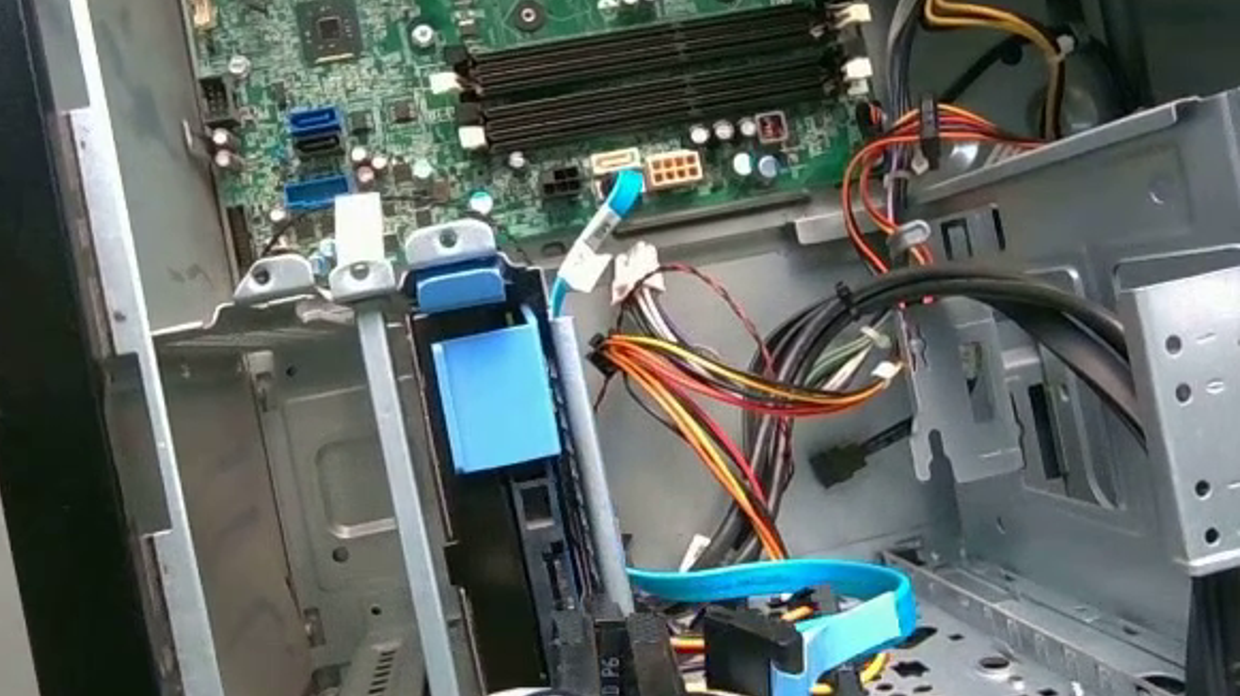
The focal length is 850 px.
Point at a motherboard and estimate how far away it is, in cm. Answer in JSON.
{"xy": [464, 7], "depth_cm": 30.7}
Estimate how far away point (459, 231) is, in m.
0.16
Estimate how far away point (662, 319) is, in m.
0.30
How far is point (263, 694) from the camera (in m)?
0.23
